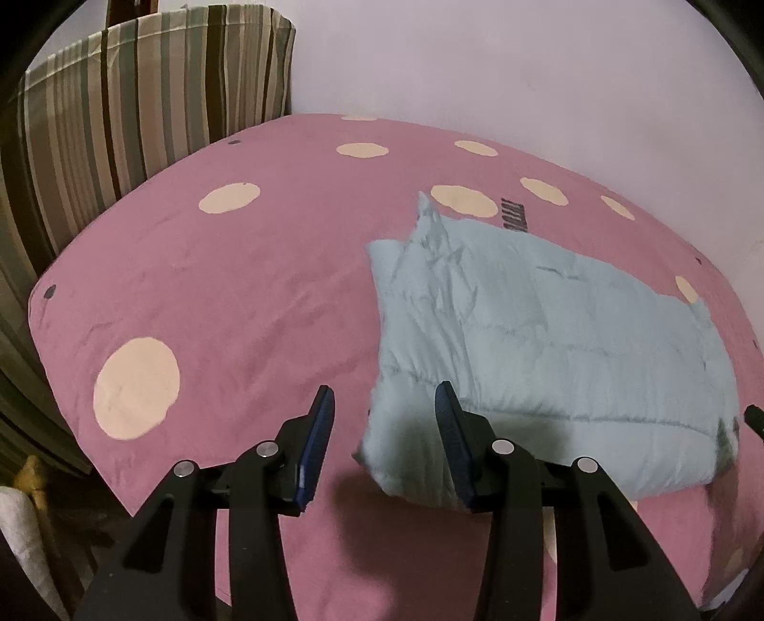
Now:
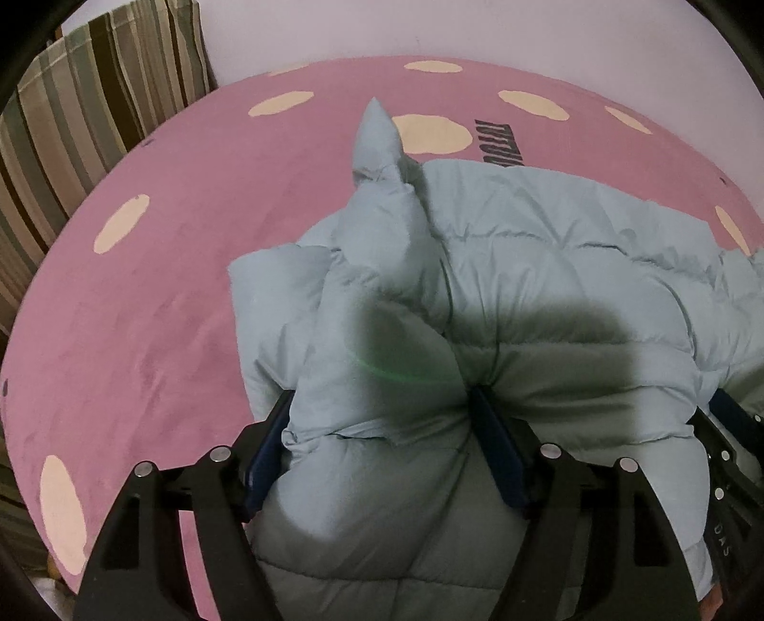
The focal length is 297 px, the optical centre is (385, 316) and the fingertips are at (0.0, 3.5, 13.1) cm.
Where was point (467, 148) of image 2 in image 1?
[493, 216]
